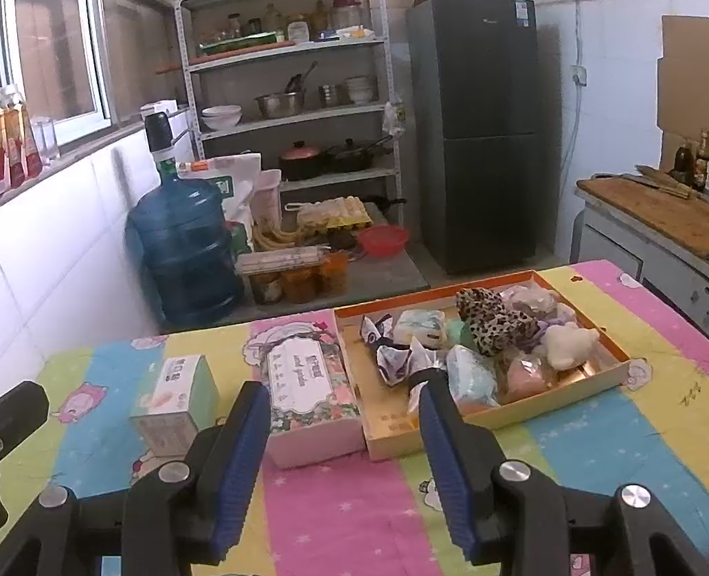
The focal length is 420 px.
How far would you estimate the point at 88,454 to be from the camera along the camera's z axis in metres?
0.391

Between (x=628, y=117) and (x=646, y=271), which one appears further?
(x=628, y=117)

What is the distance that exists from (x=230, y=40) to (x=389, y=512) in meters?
2.049

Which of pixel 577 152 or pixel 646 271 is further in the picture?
pixel 577 152

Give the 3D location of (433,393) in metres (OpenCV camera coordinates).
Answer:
(0.022, 0.030, 0.115)

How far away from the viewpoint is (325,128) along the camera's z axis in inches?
89.08

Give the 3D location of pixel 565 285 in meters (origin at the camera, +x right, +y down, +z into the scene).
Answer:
(0.328, -0.002, 0.598)

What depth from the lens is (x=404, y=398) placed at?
1.432 feet

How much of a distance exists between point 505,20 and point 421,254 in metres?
1.436

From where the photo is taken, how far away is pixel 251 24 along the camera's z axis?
1.915m

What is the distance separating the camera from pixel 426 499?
328 mm

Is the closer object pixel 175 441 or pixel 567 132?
pixel 175 441

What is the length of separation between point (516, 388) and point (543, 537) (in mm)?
349

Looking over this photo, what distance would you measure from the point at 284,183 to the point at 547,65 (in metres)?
1.619

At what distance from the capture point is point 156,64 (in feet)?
5.781

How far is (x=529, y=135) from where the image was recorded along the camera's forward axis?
198.1cm

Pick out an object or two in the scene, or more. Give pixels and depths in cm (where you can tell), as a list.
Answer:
- orange tray (496, 421)
- small green-and-white box (177, 397): 37.7 cm
- floral tissue box (314, 390): 38.2 cm
- white plush (565, 344): 38.9 cm

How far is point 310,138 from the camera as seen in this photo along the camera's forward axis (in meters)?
2.264
